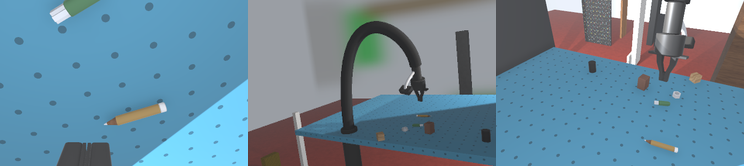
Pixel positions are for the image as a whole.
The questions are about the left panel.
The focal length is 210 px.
Give me the in-plane correction for aiming the gripper at the plug.
Left 1.3 cm, then up 7.1 cm
Approach-axis distance from fingertips to the marker, please.
14.1 cm
How far laterally do the gripper fingers have to travel to be aligned with the marker?
Right 5.0 cm
Find the distance between the plug and the camera.
17.4 cm
